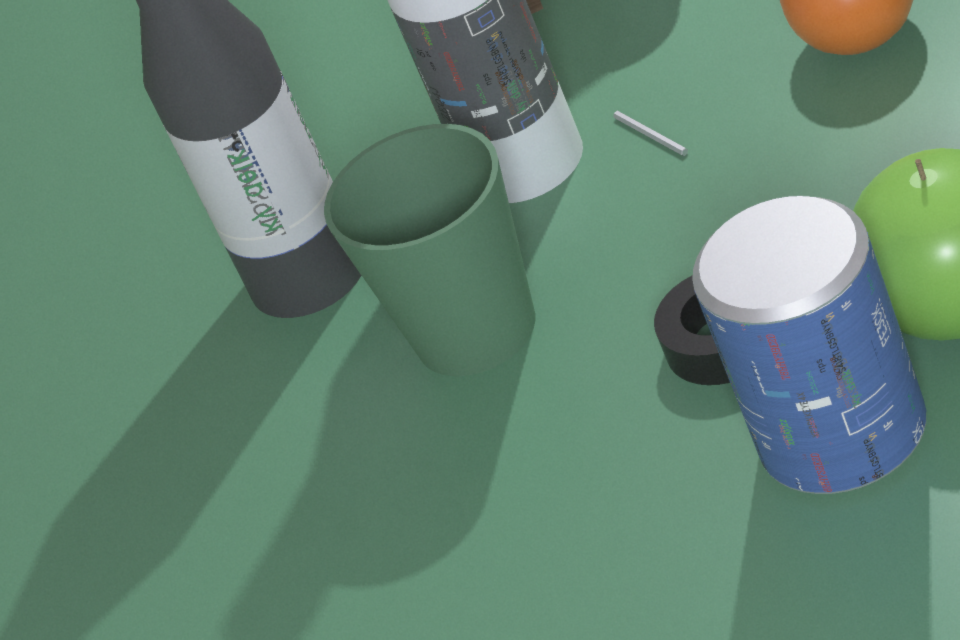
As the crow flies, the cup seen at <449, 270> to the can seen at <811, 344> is 0.20 metres.
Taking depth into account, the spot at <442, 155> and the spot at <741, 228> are 0.20 metres apart.
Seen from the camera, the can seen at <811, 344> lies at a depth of 1.37 metres.
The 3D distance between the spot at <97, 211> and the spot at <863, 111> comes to 0.41 metres.
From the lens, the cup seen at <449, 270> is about 1.51 metres away.
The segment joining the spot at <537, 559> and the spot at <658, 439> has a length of 0.08 metres.
